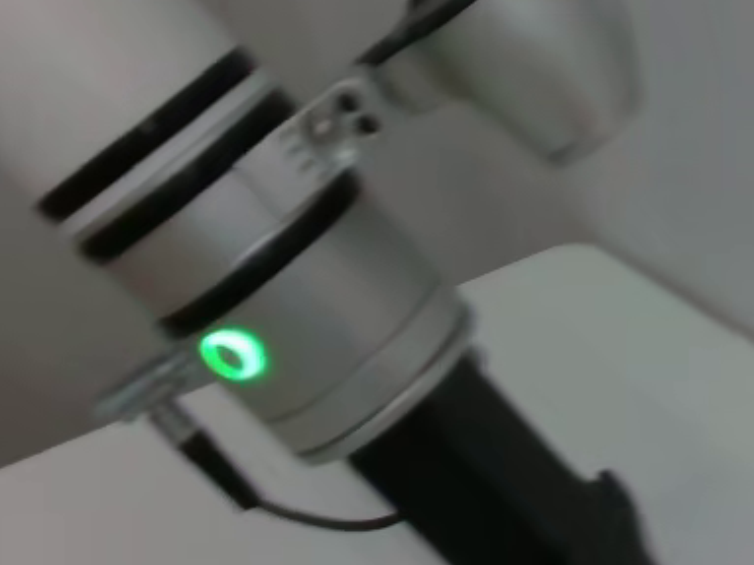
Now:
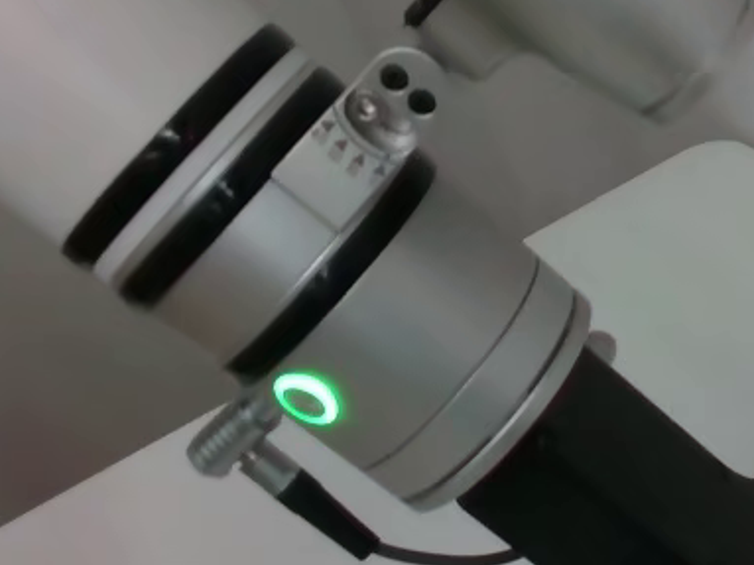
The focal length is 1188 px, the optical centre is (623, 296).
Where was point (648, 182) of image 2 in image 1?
[512, 271]
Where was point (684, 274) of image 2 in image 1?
[537, 358]
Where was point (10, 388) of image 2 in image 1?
out of view
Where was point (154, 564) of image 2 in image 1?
out of view
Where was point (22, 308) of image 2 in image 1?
out of view
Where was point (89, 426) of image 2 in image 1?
out of view
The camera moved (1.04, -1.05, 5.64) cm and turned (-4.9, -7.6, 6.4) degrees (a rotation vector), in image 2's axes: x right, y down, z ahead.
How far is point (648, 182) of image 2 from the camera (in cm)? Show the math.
In image 1: (512, 271)
Lens distortion: small
With the camera's turn undone = (512, 271) rotated by (4.9, 7.6, -6.4) degrees = (662, 173)
Shift in x = 662 - 648 = 14 px
Pixels from centre = 662 - 623 = 39 px
Depth = (focal length × move right - pixels from centre × move ahead) / shift = (1188 × 1.04 - 39 × 5.64) / 14 = (1235.52 - 219.96) / 14 = 1015.56 / 14 = 72.5 cm
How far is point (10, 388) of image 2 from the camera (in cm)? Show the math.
In image 1: out of view, so can't triangulate
Depth by eye ≈ 142.8 cm
